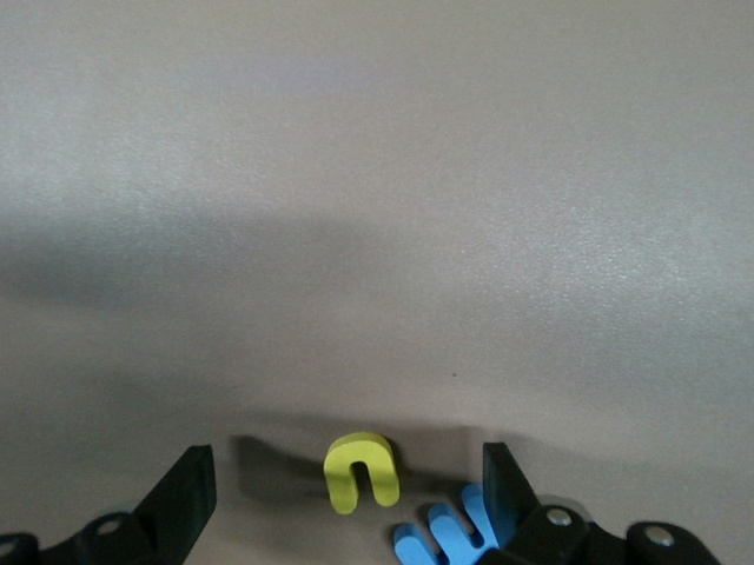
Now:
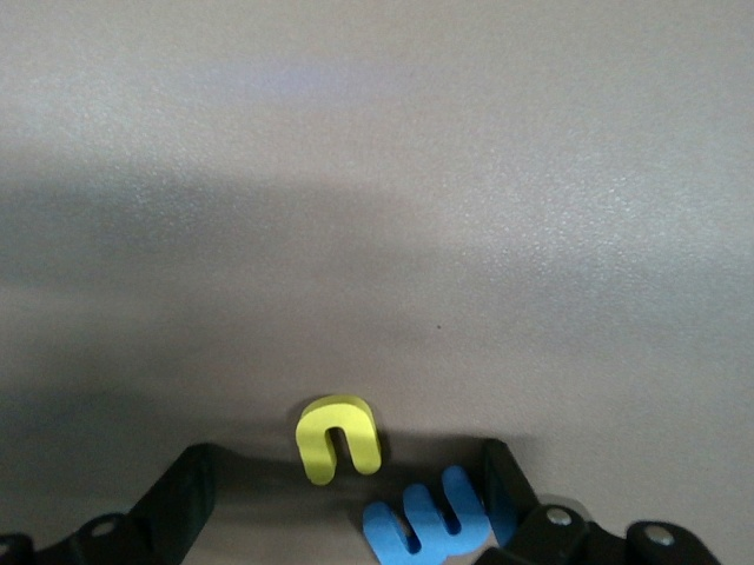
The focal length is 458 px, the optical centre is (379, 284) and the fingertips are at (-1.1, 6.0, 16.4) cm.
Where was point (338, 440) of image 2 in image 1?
[360, 472]
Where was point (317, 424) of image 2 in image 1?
[343, 458]
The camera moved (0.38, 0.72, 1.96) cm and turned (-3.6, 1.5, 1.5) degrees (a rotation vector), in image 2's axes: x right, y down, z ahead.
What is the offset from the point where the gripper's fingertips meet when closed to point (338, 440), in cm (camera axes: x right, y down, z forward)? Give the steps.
Same point in image 1: (360, 472)
Lens distortion: small
Without the rotation = (360, 472) rotated by (3.6, -1.5, -1.5) degrees = (353, 440)
Shift in x = 353 - 338 = 15 px
Pixels from centre = 353 - 379 = -26 px
Depth = (focal length * move right - pixels from centre * move ahead) / shift = (458 * 0.38 - (-26) * 1.96) / 15 = (174.04 - (-50.96)) / 15 = 225 / 15 = 15.0 cm
Right of the camera = (x - centre x) * depth / focal length = (338 - 379) * 15.0 / 458 = -1.3 cm
Down from the camera = (y - centre y) * depth / focal length = (440 - 284) * 15.0 / 458 = 5.1 cm
From the fingertips = (right, down, depth) - fingertips = (-1.3, 5.1, 15.0) - (-1.1, 6.0, 16.4) = (-0.2, -0.9, -1.4) cm
Between the fingers? yes
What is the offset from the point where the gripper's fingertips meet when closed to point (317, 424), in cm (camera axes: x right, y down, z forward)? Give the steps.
Same point in image 1: (343, 458)
Lens distortion: small
Without the rotation = (343, 458) rotated by (3.6, -1.5, -1.5) degrees = (336, 427)
Shift in x = 336 - 317 = 19 px
Pixels from centre = 336 - 379 = -43 px
Depth = (focal length * move right - pixels from centre * move ahead) / shift = (458 * 0.38 - (-43) * 1.96) / 19 = (174.04 - (-84.28)) / 19 = 258.32 / 19 = 13.6 cm
Right of the camera = (x - centre x) * depth / focal length = (317 - 379) * 13.6 / 458 = -1.8 cm
Down from the camera = (y - centre y) * depth / focal length = (424 - 284) * 13.6 / 458 = 4.2 cm
From the fingertips = (right, down, depth) - fingertips = (-1.8, 4.2, 13.6) - (-1.1, 6.0, 16.4) = (-0.7, -1.8, -2.8) cm
Between the fingers? no
